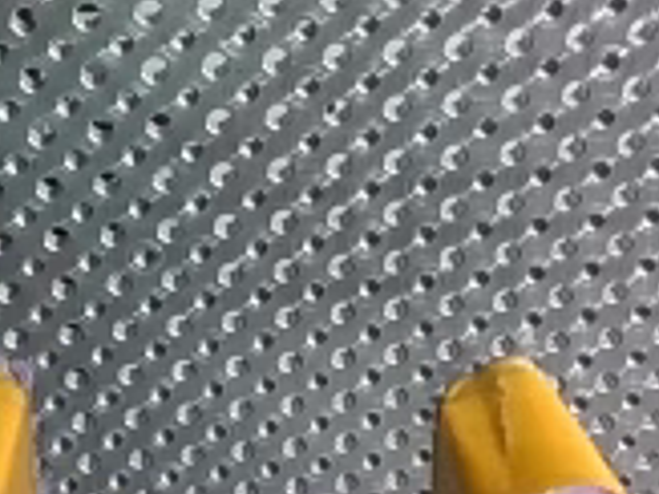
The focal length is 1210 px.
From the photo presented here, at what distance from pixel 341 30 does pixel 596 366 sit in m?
0.17

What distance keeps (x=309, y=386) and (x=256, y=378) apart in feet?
0.07

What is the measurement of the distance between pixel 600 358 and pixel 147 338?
17.1 centimetres

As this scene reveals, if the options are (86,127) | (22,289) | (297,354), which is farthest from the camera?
(297,354)

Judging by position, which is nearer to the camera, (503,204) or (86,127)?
(86,127)

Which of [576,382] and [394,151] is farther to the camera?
[576,382]

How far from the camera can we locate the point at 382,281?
0.45 m

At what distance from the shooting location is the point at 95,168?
40.8cm

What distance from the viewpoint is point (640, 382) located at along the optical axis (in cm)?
48.1

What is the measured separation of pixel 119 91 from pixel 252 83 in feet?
0.14

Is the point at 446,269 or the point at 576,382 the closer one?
the point at 446,269

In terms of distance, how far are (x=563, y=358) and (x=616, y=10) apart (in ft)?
0.45

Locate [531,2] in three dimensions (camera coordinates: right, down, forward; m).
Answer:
(0.065, -0.079, 0.399)

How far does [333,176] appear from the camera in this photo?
421 millimetres

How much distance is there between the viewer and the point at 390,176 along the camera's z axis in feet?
1.39

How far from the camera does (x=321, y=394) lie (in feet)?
1.53

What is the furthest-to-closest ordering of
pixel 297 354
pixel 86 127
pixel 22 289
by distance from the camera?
pixel 297 354 → pixel 22 289 → pixel 86 127

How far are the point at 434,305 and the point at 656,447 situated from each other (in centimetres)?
11.6

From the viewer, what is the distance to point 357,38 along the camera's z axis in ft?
1.31

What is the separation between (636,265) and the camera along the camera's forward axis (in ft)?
1.49

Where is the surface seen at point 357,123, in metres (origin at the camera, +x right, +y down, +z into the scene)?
(0.010, -0.042, 0.413)

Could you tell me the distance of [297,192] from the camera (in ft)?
1.39

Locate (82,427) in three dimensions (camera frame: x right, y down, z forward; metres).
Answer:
(-0.095, 0.069, 0.463)
